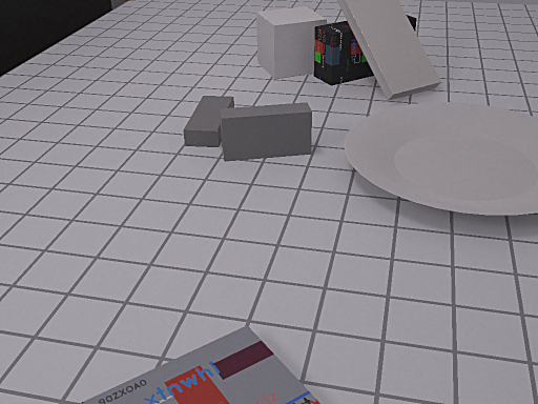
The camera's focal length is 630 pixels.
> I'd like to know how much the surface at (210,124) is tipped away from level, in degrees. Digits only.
1
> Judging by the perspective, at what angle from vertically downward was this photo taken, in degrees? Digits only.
58
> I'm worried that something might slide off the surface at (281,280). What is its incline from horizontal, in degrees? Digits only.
0
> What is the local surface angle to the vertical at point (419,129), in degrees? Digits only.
72
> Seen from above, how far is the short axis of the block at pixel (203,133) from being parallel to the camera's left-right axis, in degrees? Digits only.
8
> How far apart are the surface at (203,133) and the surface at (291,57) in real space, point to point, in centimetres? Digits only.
23.4
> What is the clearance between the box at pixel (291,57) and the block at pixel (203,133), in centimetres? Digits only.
12.0
